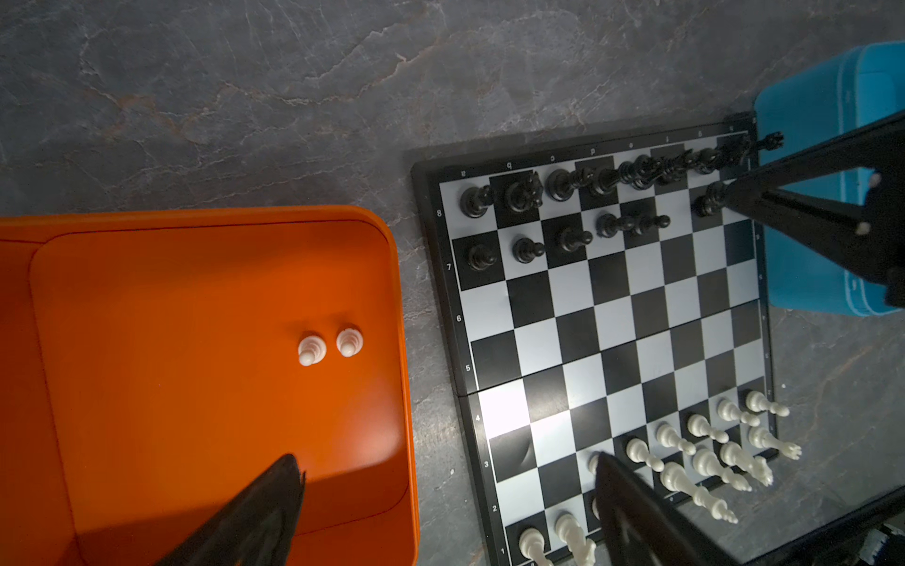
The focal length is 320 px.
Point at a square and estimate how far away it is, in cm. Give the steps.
Location: (529, 301)
Edge pixels: (524, 276), (533, 322)
Size in the image = √((533 - 524)² + (322 - 276)²) = 47 px
Actual size ≈ 3.0 cm
Depth = focal length · actual size / size in the image = 320 · 3.0 / 47 = 20.4 cm
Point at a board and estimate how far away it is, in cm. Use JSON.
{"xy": [604, 340], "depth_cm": 23.0}
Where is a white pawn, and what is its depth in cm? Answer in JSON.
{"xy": [761, 439], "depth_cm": 26.4}
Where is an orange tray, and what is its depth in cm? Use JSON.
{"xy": [158, 392], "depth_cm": 17.8}
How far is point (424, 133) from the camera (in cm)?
20.6
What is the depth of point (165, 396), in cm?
17.9
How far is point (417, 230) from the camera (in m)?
0.209
